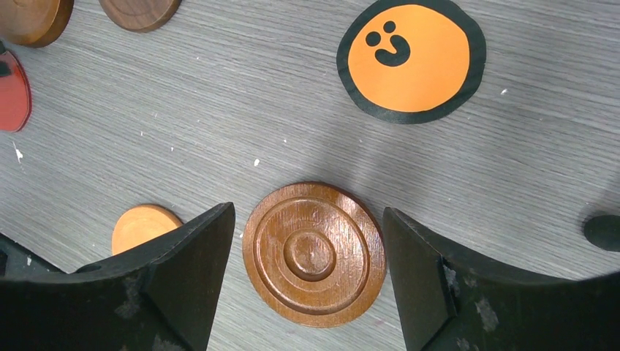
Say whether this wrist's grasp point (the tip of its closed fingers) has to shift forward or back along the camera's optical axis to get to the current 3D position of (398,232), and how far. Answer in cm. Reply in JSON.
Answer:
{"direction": "back", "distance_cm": 2.8}

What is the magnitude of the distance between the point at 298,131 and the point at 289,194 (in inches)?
1.83

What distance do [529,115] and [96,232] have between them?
0.376 meters

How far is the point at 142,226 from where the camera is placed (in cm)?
28.1

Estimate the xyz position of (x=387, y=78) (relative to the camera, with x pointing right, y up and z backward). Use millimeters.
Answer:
(50, 65, -207)

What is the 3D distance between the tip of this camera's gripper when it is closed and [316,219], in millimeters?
79

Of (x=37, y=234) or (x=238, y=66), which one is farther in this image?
(x=37, y=234)

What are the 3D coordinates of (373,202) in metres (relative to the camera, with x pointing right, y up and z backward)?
(0.043, -0.018, -0.223)

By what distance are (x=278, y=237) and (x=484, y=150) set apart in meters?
0.153

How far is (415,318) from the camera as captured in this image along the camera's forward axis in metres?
0.103

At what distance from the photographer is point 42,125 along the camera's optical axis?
0.313m

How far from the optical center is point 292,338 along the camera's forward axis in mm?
256

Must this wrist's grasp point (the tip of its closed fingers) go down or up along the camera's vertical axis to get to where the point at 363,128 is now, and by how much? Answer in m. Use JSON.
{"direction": "up", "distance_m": 0.050}

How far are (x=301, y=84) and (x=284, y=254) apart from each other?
12.7 centimetres

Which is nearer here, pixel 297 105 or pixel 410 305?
pixel 410 305

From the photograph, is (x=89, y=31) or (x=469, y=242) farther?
(x=89, y=31)

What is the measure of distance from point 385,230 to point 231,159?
5.95 inches

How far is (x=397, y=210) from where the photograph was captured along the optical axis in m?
0.136

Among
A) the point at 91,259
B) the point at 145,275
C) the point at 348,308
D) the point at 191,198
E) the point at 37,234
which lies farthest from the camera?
the point at 37,234

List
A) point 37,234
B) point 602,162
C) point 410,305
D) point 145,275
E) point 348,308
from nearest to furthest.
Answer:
point 145,275
point 410,305
point 602,162
point 348,308
point 37,234

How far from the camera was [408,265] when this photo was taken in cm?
10.9

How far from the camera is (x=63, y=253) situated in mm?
327

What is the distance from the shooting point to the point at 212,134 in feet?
0.837

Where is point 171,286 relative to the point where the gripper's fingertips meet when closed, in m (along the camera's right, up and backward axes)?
(-0.035, -0.013, 0.064)

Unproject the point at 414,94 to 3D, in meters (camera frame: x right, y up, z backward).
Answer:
(0.066, 0.053, -0.203)

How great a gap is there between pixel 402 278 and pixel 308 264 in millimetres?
127

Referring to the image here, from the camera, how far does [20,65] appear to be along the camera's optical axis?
31.2 cm
